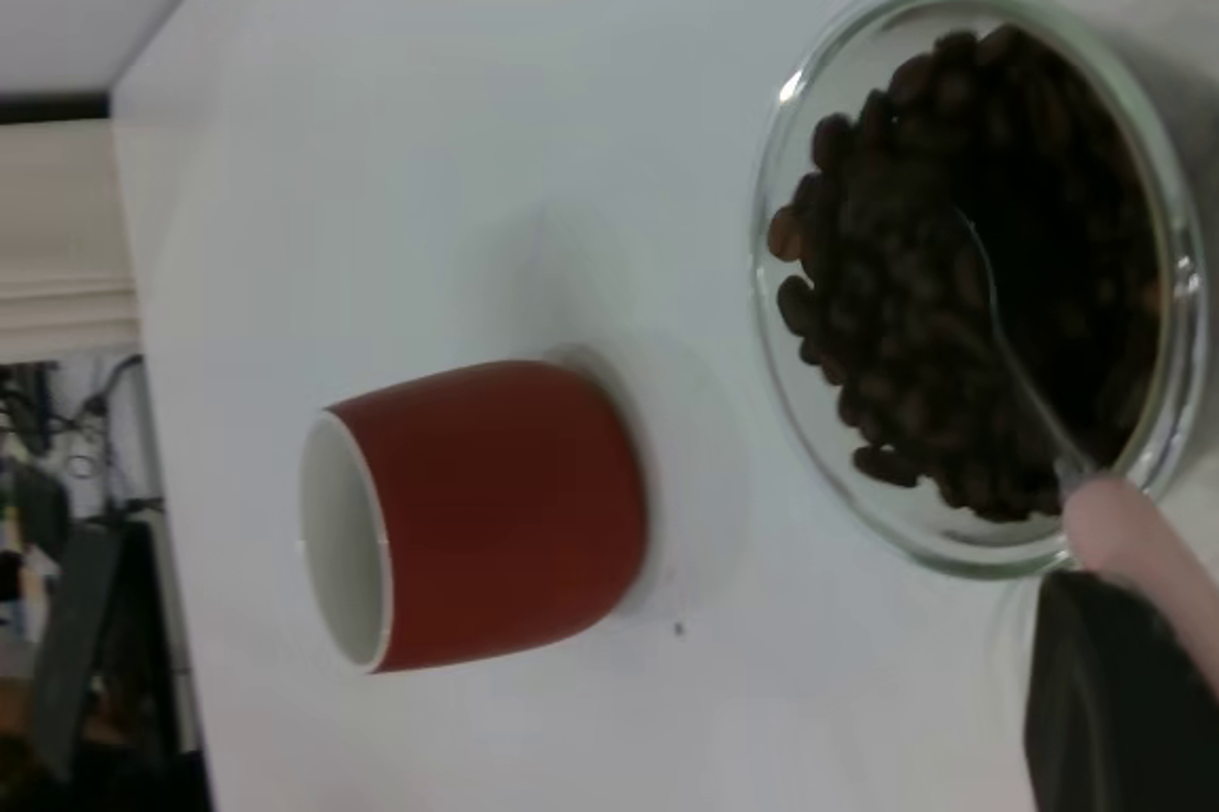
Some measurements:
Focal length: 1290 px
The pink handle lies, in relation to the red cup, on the right side of it in the image.
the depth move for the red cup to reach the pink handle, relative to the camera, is closer
